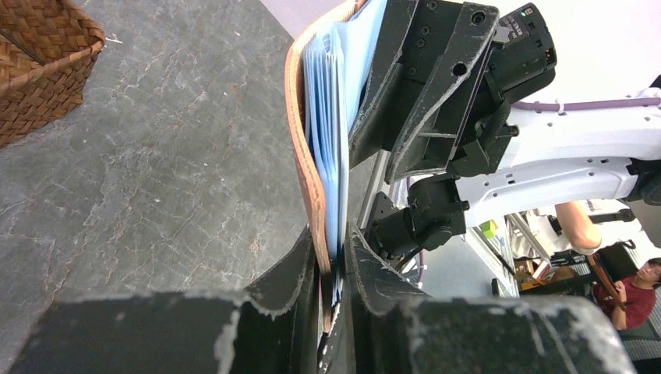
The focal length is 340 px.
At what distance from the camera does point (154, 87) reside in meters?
0.361

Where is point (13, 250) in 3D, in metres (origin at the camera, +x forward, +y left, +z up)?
(0.221, 0.213, -0.041)

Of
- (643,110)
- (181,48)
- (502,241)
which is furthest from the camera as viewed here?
(502,241)

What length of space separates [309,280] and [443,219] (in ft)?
1.240

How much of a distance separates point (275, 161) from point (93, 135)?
0.206m

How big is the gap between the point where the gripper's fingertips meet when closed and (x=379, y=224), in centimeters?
38.4

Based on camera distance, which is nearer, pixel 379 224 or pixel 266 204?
pixel 266 204

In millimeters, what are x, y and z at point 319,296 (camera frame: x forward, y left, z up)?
(114, 5, -37)

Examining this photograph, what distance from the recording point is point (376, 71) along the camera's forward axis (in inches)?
7.68

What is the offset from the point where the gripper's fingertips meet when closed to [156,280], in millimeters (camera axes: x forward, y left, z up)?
(126, 146, -58)

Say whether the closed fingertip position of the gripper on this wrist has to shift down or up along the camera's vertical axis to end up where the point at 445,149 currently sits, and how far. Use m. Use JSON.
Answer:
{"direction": "up", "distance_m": 0.044}

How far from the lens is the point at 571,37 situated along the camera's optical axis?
0.576m

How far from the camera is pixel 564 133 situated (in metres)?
0.338

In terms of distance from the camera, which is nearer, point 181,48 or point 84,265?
point 84,265

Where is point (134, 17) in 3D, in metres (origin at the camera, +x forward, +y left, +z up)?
(0.386, 0.233, 0.197)

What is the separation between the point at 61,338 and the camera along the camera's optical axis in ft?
0.102

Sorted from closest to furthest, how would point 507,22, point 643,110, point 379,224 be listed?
point 507,22, point 643,110, point 379,224

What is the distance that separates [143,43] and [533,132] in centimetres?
43.2

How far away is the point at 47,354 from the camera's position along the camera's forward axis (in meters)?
0.030

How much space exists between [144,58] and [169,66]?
2.7cm

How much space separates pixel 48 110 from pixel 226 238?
0.177 metres

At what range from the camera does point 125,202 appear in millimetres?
286

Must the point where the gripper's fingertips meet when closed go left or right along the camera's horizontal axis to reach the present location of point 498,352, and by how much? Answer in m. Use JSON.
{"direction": "right", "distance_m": 0.017}

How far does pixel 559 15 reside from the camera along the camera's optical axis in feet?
1.838

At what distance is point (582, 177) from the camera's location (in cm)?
39.9

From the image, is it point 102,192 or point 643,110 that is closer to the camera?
point 102,192

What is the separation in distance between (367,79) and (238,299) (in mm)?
173
